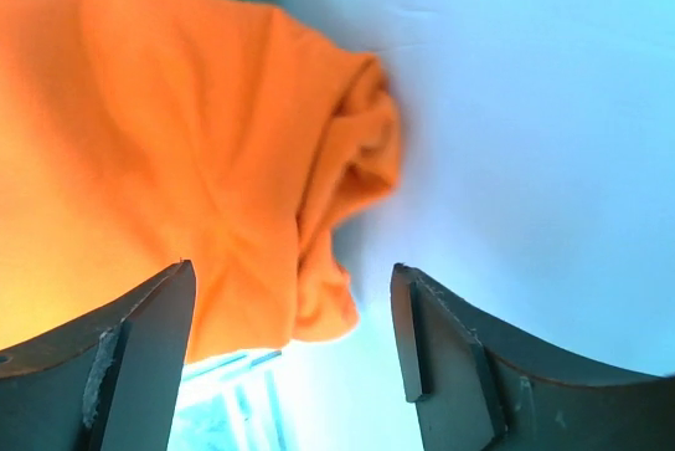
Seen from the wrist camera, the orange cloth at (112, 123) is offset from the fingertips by 2.5 inches left.
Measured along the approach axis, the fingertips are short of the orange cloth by 2.1 inches.
